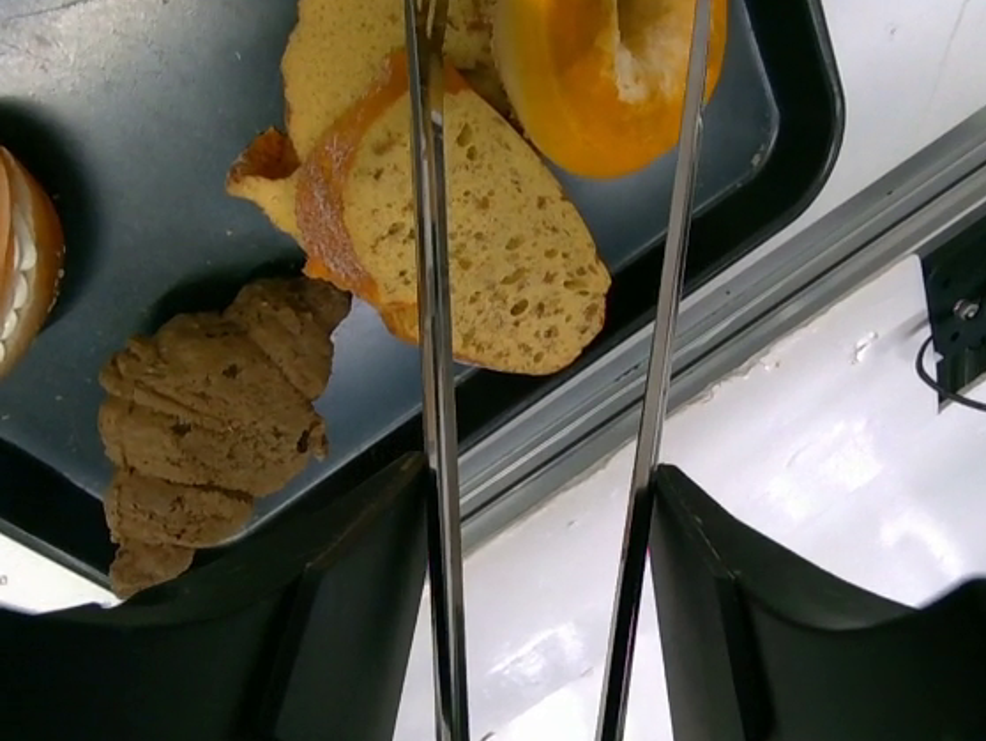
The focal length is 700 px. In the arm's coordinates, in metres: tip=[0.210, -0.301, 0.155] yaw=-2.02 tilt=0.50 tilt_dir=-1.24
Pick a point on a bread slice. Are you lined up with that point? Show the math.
Bread slice: at (479, 229)
Where the gripper would land: (442, 306)
Error right in the picture ≈ 0.014 m
Error up in the picture ≈ 0.023 m
Picture right, in the arm's axes = (cos(yaw), sin(yaw)) = (cos(-2.02), sin(-2.02)) = (-0.434, -0.901)
Picture up, in the arm's axes = (-sin(yaw), cos(yaw)) = (0.901, -0.434)
Move = error right · picture right + error up · picture up = 0.014 · (-0.434, -0.901) + 0.023 · (0.901, -0.434) = (0.015, -0.023) m
Goal = tip + move = (0.210, -0.301) + (0.015, -0.023) = (0.225, -0.324) m
Length of the move = √(0.015² + (-0.023)²) = 0.027 m
Lined up (within 0.02 m)? 0.027 ≥ 0.02, so no
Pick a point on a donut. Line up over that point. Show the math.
Donut: at (601, 53)
Where the gripper would land: (442, 306)
Error right in the picture ≈ 0.047 m
Error up in the picture ≈ 0.074 m
Picture right, in the arm's axes = (cos(yaw), sin(yaw)) = (cos(-2.02), sin(-2.02)) = (-0.434, -0.901)
Picture up, in the arm's axes = (-sin(yaw), cos(yaw)) = (0.901, -0.434)
Move = error right · picture right + error up · picture up = 0.047 · (-0.434, -0.901) + 0.074 · (0.901, -0.434) = (0.046, -0.074) m
Goal = tip + move = (0.210, -0.301) + (0.046, -0.074) = (0.256, -0.375) m
Length of the move = √(0.046² + (-0.074)²) = 0.087 m
Lined up already (within 0.02 m)? 0.087 ≥ 0.02, so no
